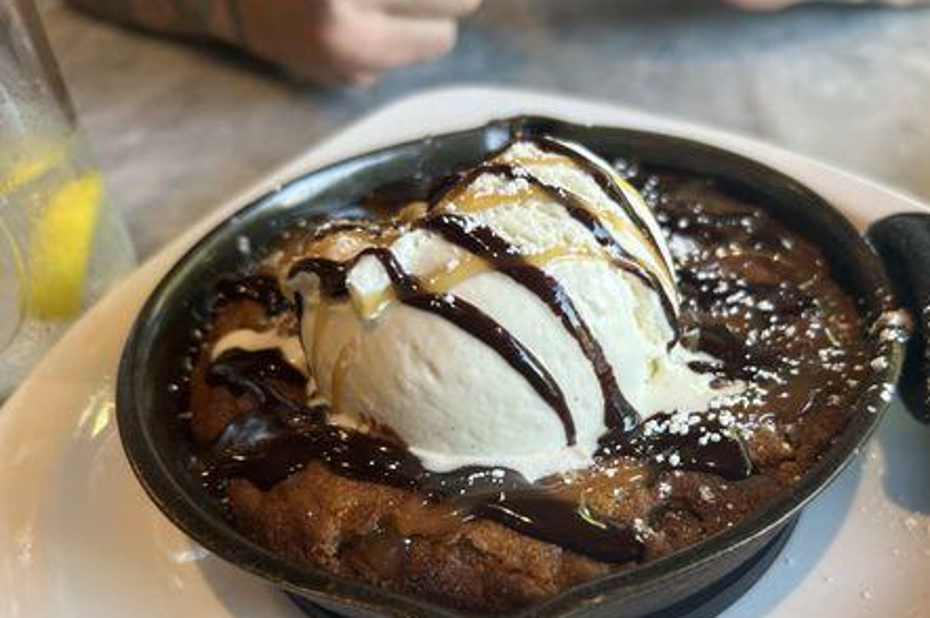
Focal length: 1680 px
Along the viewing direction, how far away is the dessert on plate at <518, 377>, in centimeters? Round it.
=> 34 centimeters
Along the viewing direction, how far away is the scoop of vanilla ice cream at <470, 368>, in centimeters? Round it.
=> 34 centimeters
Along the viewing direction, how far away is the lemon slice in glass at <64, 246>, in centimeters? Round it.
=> 44 centimeters
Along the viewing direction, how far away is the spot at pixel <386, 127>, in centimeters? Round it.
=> 50 centimeters
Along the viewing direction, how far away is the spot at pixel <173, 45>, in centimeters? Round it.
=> 58 centimeters
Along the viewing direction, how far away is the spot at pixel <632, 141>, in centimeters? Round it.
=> 44 centimeters
